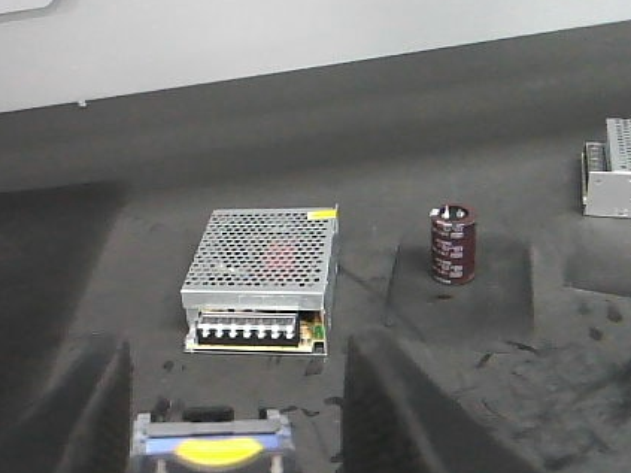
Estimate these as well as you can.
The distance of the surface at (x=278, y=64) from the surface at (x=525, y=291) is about 20.4 in.
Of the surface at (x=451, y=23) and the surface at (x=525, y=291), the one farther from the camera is the surface at (x=451, y=23).
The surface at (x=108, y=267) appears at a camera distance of 23.2 in.
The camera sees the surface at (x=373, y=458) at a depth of 4.1 in.
